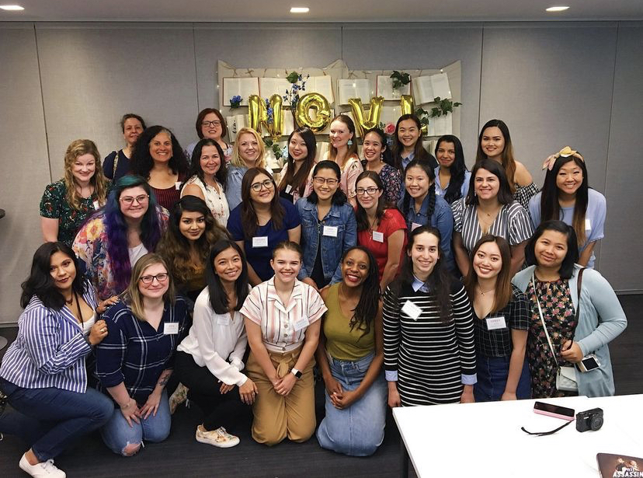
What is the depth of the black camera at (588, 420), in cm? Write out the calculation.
Opposite edges: (575, 420), (603, 420)
Physical size: about 10.5 cm
Size in pixels = 603 - 575 = 28 px
Focal length: about 520 px
Distance = focal length * physical size / size in pixels = 520 * 10.5 / 28 = 195.0 cm
